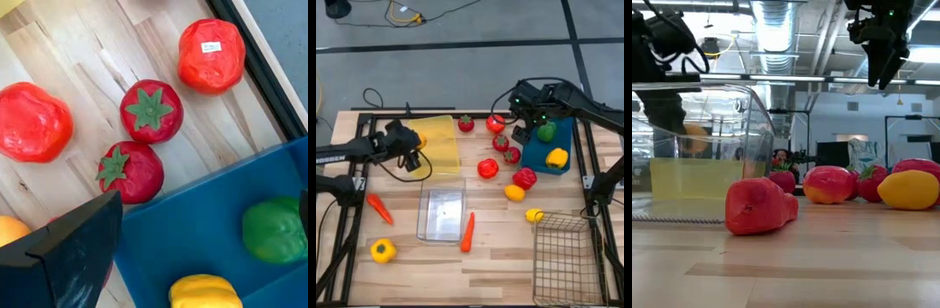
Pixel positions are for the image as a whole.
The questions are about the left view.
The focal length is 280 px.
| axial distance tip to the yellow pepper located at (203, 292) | 12.6 centimetres |
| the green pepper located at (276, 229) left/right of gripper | right |
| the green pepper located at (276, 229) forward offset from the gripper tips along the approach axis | 14.7 centimetres |
